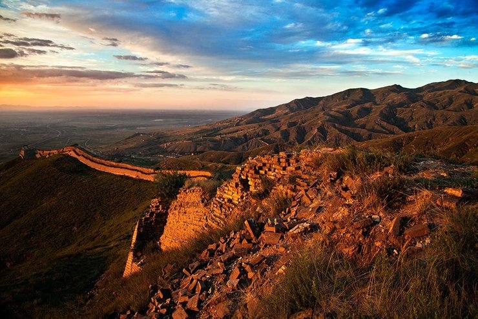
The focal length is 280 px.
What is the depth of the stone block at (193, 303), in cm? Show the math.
Opposite edges: (196, 294), (196, 311)
Actual size ≈ 27.1 cm
Size in pixels = 311 - 294 = 17 px
Distance from the camera = focal length · actual size / size in pixels = 280 · 27.1 / 17 = 446.4 cm
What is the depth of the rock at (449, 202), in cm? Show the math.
Opposite edges: (436, 200), (459, 204)
Actual size ≈ 35.8 cm
Size in pixels = √((459 - 436)² + (204 - 200)²) = 23 px
Distance from the camera = focal length · actual size / size in pixels = 280 · 35.8 / 23 = 435.8 cm
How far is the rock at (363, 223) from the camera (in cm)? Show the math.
Opposite edges: (353, 226), (372, 220)
Actual size ≈ 31.7 cm
Size in pixels = √((372 - 353)² + (226 - 220)²) = 20 px
Distance from the camera = focal length · actual size / size in pixels = 280 · 31.7 / 20 = 443.8 cm
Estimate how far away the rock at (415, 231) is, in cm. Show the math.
Opposite edges: (405, 234), (429, 228)
Actual size ≈ 35.6 cm
Size in pixels = √((429 - 405)² + (234 - 228)²) = 25 px
Distance from the camera = focal length · actual size / size in pixels = 280 · 35.6 / 25 = 398.7 cm
